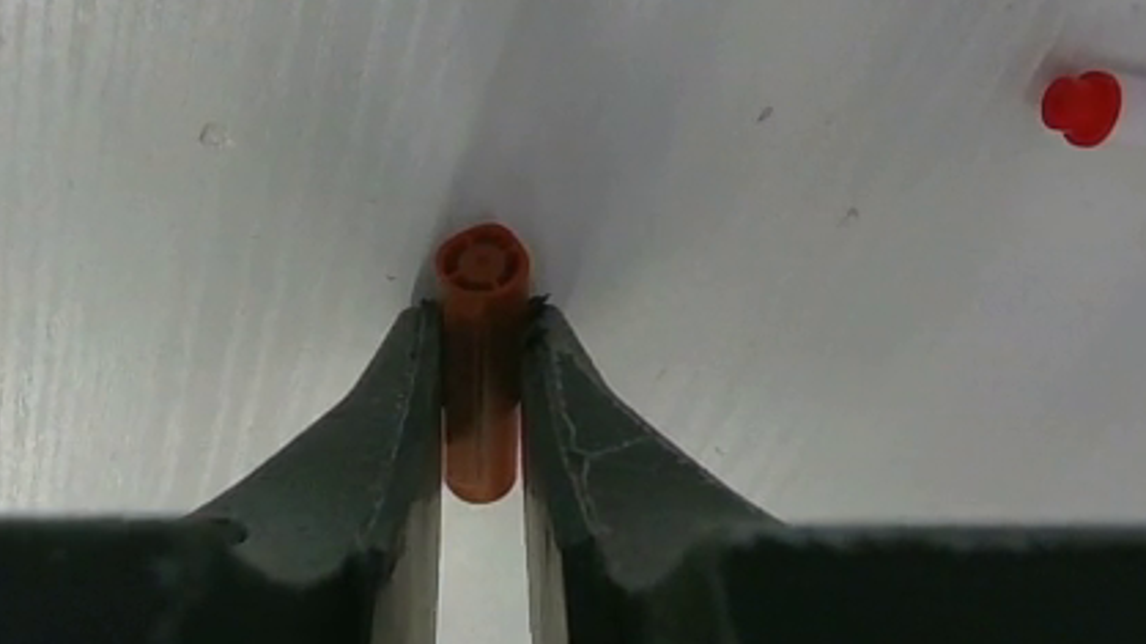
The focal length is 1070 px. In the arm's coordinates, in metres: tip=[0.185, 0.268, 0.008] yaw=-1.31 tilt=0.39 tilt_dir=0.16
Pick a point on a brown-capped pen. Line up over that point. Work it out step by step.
Brown-capped pen: pixel (481, 264)
Where the gripper would land: (483, 318)
Offset right in the image ≈ -0.001 m
Offset up in the image ≈ 0.013 m
Image right, in the arm's axes = (cos(yaw), sin(yaw)) = (cos(-1.31), sin(-1.31)) = (0.258, -0.966)
Image up, in the arm's axes = (-sin(yaw), cos(yaw)) = (0.966, 0.258)
Move = offset right * image right + offset up * image up = -0.001 * (0.258, -0.966) + 0.013 * (0.966, 0.258) = (0.012, 0.004) m
Target = tip + move = (0.185, 0.268) + (0.012, 0.004) = (0.197, 0.272) m
Distance to move = sqrt(0.012^2 + 0.004^2) = 0.013 m
Lined up to begin with (within 0.02 m)? 0.013 < 0.02, so yes
